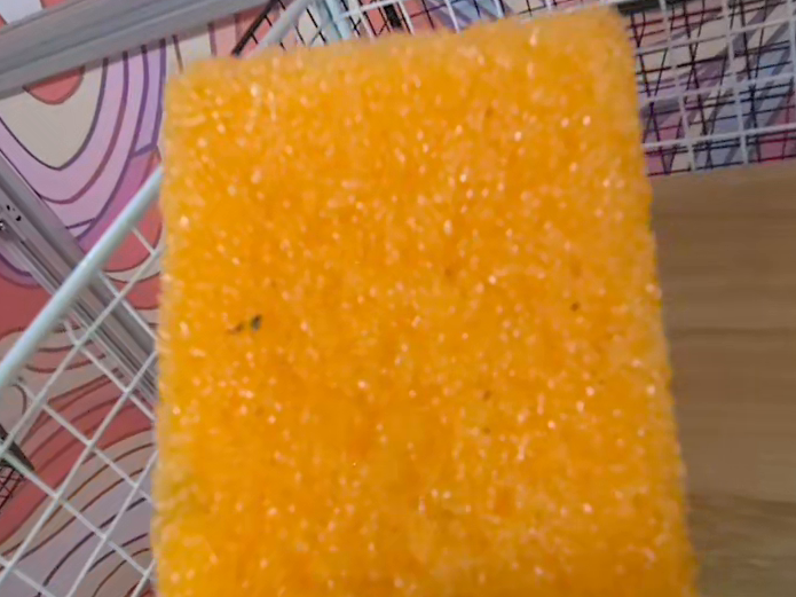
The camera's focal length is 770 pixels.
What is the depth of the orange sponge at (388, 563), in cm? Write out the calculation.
True size ≈ 6.5 cm
Endpoints: (157, 581), (689, 541)
Size in the image = √((689 - 157)² + (581 - 541)²) = 534 px
Distance = focal length × true size / size in the image = 770 × 6.5 / 534 = 9.4 cm
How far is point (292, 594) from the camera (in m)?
0.093
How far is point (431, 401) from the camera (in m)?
0.097
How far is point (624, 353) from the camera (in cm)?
9.6
